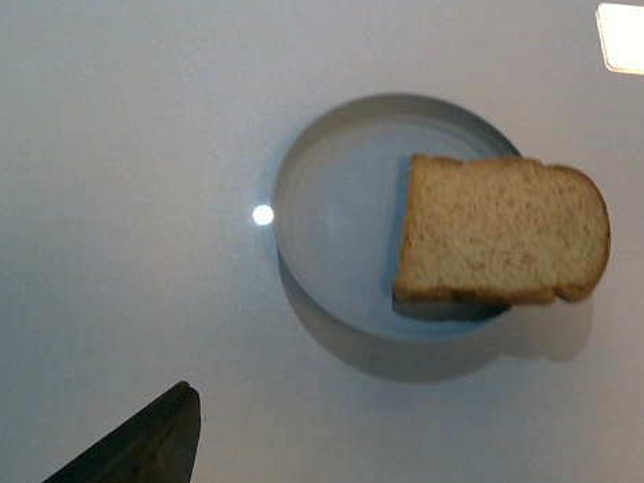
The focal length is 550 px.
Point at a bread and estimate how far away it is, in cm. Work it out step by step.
Pixel: (502, 231)
Opposite edges: (401, 236), (610, 242)
Apparent size = √((610 − 401)² + (242 − 236)²) = 209 px
Real size ≈ 13.9 cm
Distance from the camera = focal length × real size / apparent size = 550 × 13.9 / 209 = 36.6 cm
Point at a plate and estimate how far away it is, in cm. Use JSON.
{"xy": [334, 205], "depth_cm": 40.1}
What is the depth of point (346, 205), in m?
0.40
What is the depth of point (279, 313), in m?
0.38
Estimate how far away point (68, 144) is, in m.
0.41
